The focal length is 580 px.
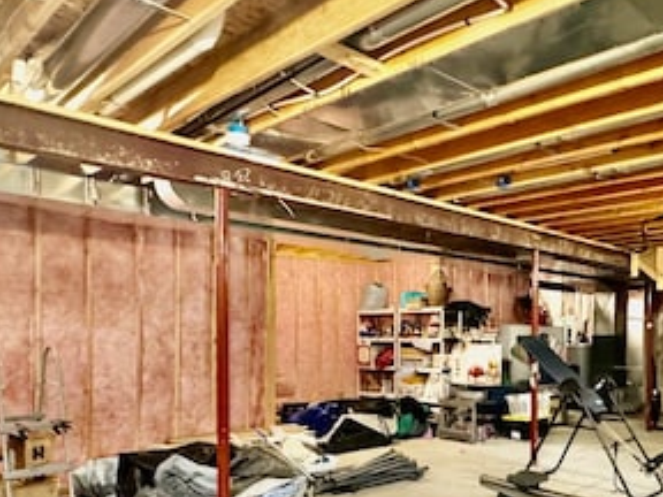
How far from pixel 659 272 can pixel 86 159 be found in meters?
6.31

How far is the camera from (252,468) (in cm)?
442

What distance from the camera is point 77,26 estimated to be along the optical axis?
2.65 m

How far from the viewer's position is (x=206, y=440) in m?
5.34

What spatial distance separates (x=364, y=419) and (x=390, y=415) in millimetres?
534

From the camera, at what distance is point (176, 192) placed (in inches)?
190

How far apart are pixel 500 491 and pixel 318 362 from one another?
13.1 feet

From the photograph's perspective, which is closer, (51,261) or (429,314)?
(51,261)

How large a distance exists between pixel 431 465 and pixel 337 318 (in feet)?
9.05

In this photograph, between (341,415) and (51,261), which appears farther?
(341,415)

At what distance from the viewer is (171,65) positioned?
2.81 m

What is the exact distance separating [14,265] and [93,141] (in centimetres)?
217

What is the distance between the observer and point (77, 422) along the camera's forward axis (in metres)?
4.97

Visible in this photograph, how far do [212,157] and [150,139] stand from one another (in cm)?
33

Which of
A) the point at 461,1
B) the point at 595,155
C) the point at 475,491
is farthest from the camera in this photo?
the point at 475,491

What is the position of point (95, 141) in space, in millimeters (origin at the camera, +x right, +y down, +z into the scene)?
(-1097, -470, 3219)

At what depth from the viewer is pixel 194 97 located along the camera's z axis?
3.19 meters

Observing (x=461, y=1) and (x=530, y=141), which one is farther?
(x=530, y=141)

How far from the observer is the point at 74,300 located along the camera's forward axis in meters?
5.11

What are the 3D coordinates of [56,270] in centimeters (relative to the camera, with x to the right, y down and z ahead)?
(-209, 25, 507)

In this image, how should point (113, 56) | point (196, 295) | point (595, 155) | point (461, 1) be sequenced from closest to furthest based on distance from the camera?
point (461, 1) → point (113, 56) → point (595, 155) → point (196, 295)

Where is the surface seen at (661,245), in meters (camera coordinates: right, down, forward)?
(4.06, -0.04, 6.59)

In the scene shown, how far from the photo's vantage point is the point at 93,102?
332 cm
